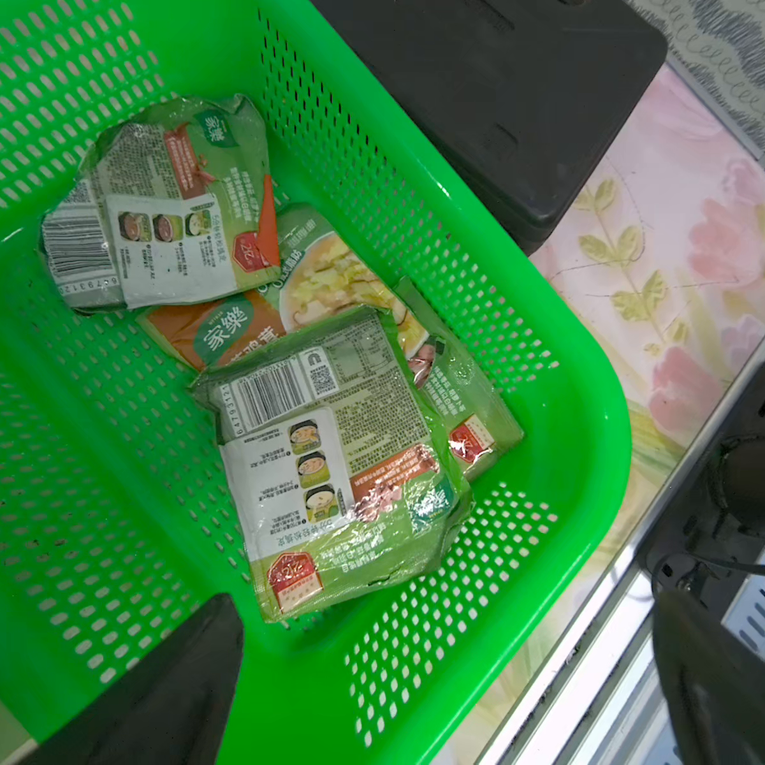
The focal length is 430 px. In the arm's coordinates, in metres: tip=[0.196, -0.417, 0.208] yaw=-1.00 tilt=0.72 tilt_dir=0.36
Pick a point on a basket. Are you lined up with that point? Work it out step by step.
Basket: pixel (36, 500)
Where the gripper would land if lowered straight down: (398, 533)
Offset right in the image ≈ -0.169 m
Offset up in the image ≈ 0.018 m
Image right, in the arm's axes = (cos(yaw), sin(yaw)) = (cos(-1.00), sin(-1.00)) = (0.540, -0.841)
Image up, in the arm's axes = (-sin(yaw), cos(yaw)) = (0.841, 0.540)
Move = offset right × image right + offset up × image up = -0.169 × (0.540, -0.841) + 0.018 × (0.841, 0.540) = (-0.076, 0.152) m
Target = tip + move = (0.196, -0.417) + (-0.076, 0.152) = (0.120, -0.265) m
Distance to move = √((-0.076)² + 0.152²) = 0.170 m
Lined up (within 0.02 m)? 0.170 ≥ 0.02, so no
